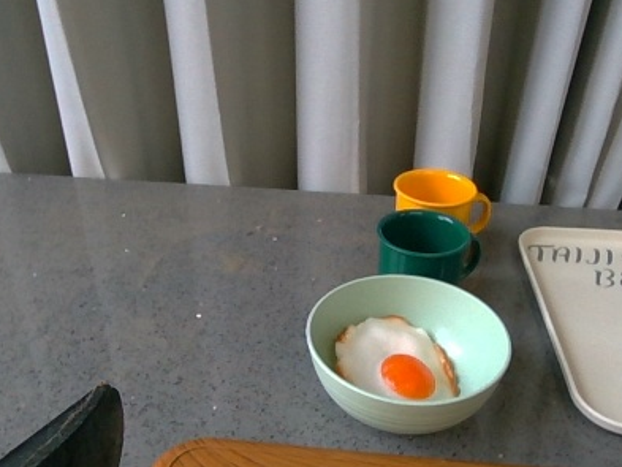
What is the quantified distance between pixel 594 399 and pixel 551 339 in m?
0.060

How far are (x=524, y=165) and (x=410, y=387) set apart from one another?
364 millimetres

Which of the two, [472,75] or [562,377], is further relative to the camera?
[472,75]

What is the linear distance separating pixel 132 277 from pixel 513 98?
1.378ft

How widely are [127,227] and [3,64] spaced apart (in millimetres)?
233

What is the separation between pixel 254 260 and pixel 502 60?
321 millimetres

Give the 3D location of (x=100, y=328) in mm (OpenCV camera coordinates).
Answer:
(-164, 74, 489)

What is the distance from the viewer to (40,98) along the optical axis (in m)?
0.722

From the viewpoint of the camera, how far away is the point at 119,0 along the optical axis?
647 millimetres

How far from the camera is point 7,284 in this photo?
544 millimetres

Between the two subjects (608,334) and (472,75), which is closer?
(608,334)

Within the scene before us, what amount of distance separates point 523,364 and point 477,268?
13.2cm

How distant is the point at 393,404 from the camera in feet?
1.112

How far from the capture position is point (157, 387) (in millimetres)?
431

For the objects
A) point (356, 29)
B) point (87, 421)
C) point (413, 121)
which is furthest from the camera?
point (413, 121)

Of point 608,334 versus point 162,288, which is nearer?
point 608,334

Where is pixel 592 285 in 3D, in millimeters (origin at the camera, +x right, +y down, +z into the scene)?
(246, 46, 546)

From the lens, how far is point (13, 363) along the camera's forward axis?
0.453 metres

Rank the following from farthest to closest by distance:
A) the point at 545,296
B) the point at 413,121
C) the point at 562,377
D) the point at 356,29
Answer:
1. the point at 413,121
2. the point at 356,29
3. the point at 545,296
4. the point at 562,377

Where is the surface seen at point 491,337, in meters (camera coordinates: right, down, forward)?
(0.119, 0.069, 0.411)

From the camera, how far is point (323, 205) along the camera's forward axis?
67.9 cm

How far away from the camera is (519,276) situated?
0.559 metres

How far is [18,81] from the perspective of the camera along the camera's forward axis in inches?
27.80
